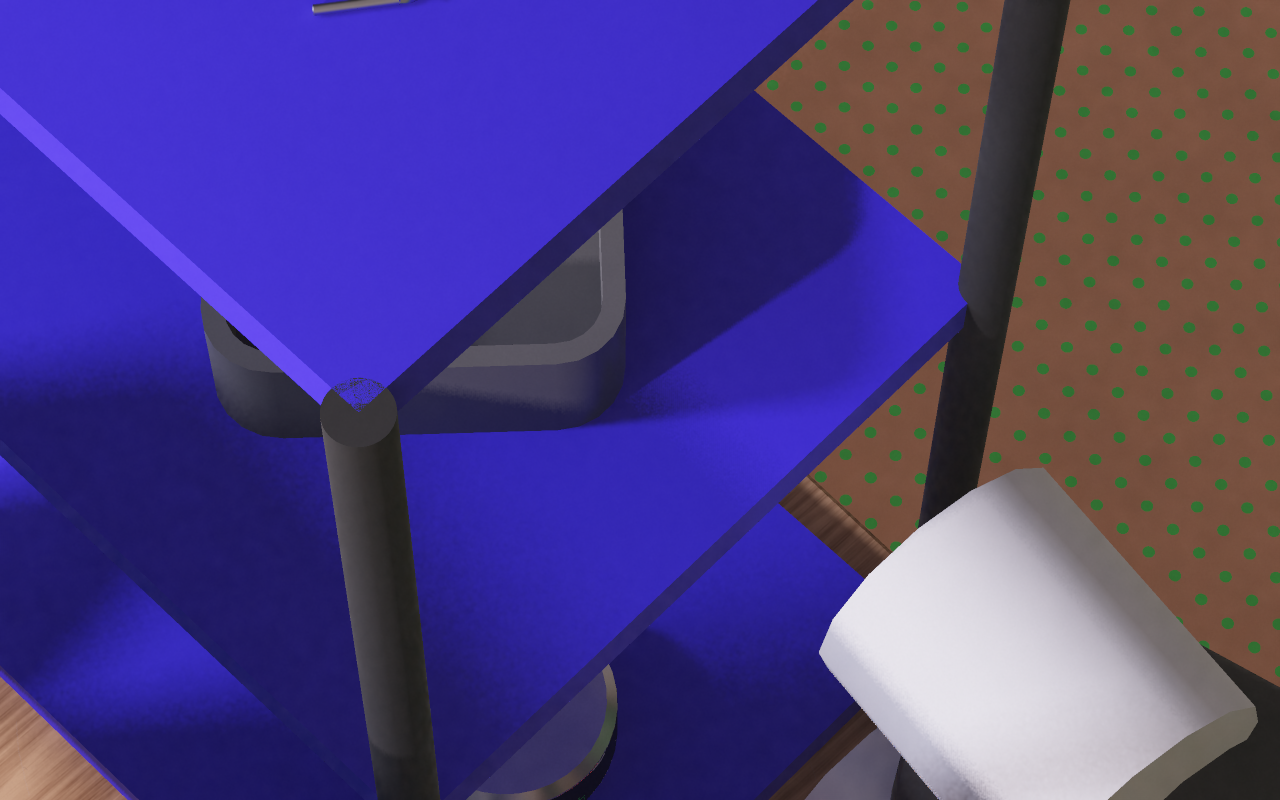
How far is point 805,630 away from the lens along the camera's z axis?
161.4cm

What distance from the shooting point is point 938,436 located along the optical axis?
1441 millimetres

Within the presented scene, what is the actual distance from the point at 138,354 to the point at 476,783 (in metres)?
0.182

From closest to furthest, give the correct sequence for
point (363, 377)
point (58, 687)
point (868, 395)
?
point (363, 377), point (868, 395), point (58, 687)

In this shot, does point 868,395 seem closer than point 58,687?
Yes

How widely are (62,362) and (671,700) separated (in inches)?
14.14

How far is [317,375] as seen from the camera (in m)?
0.999

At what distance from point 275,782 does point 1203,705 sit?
46.3 cm

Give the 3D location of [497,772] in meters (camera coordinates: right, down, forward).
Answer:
(-0.054, 0.141, 1.550)

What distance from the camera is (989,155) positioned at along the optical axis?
125.5 cm

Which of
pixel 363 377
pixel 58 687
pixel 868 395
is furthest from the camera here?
pixel 58 687

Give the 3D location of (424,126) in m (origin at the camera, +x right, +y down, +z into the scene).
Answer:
(-0.054, -0.069, 1.030)

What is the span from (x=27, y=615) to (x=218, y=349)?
366 millimetres

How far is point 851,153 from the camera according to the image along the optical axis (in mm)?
2624

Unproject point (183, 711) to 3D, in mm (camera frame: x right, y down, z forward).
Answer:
(-178, 121, 1597)

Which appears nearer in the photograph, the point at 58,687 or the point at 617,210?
the point at 617,210

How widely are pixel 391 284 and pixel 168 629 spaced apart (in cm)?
62.6

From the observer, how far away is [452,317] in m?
1.006

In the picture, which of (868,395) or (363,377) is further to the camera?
(868,395)

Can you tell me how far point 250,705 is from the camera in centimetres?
159.9

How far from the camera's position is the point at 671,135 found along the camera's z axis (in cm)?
103.1

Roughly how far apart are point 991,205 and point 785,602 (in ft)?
1.218

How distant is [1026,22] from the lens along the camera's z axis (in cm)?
117.9
